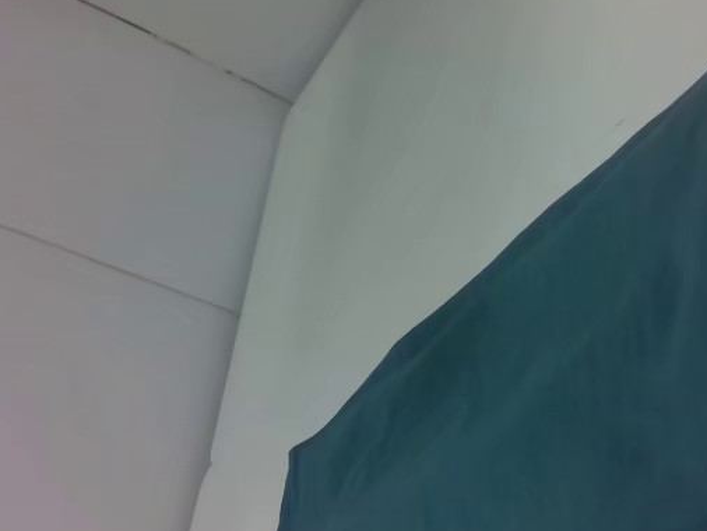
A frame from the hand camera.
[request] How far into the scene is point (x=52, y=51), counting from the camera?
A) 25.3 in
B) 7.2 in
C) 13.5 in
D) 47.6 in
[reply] D
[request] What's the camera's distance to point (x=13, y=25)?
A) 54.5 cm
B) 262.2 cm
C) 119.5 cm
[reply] C
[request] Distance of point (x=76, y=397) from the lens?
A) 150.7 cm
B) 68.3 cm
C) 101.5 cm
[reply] C
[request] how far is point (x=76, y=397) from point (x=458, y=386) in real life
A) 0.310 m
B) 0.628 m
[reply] B
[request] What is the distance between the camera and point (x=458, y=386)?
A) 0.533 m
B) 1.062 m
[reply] A
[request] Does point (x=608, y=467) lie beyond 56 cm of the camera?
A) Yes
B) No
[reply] B
